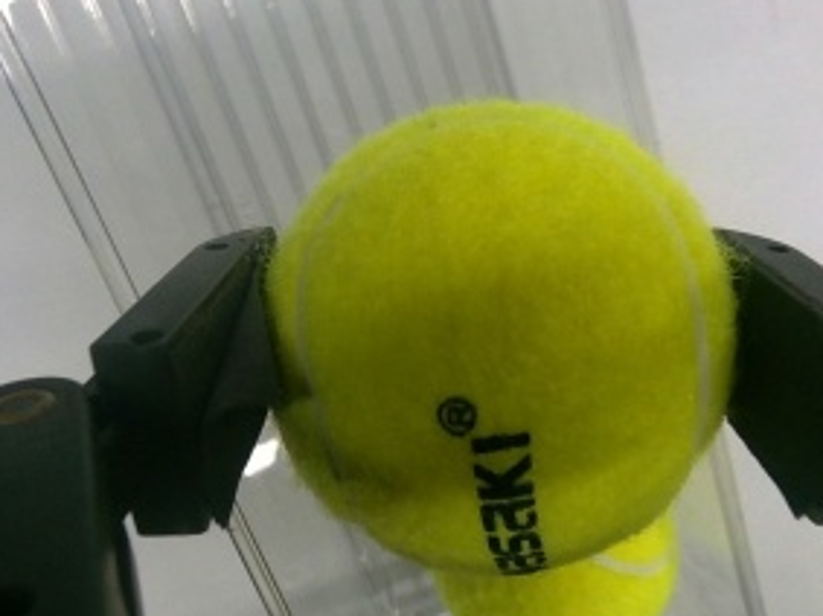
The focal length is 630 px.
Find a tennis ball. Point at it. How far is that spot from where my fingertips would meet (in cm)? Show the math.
Where the fingertips would meet: at (490, 284), depth ≈ 10.8 cm
Tennis ball: at (498, 289), depth ≈ 7.1 cm
Ahead = object depth - fingertip depth = 7.1 - 10.8 = -3.7 cm
Right of the fingertips ≈ -0.1 cm
Down from the fingertips ≈ 0.2 cm
Distance = √(ahead² + right² + down²) = √((-3.7)² + (-0.1)² + 0.2²) = 3.7 cm
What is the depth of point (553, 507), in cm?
7.8
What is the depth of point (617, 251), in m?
0.07
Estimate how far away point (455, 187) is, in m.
0.07
